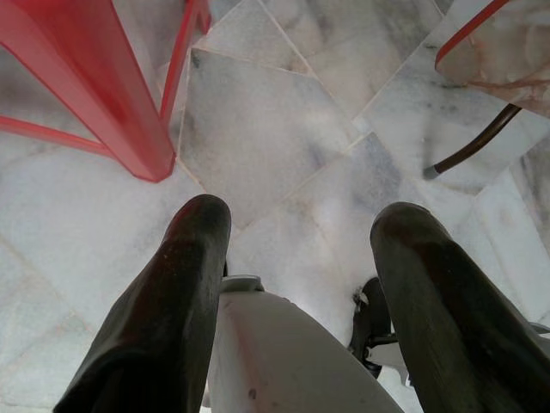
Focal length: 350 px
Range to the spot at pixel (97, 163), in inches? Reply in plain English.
Along the camera's viewing axis, the spot at pixel (97, 163) is 23.3 in out.

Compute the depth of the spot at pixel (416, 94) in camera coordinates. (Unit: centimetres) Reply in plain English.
Looking through the camera, the spot at pixel (416, 94) is about 73.0 cm away.

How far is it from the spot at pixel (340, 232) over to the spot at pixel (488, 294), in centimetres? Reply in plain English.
distance from the spot at pixel (340, 232) to the spot at pixel (488, 294) is roughly 61.3 cm

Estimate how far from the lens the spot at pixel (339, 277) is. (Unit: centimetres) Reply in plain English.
Looking through the camera, the spot at pixel (339, 277) is about 66.4 cm away.

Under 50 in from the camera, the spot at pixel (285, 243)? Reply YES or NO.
YES

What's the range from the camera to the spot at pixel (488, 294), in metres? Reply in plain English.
The depth of the spot at pixel (488, 294) is 0.065 m.

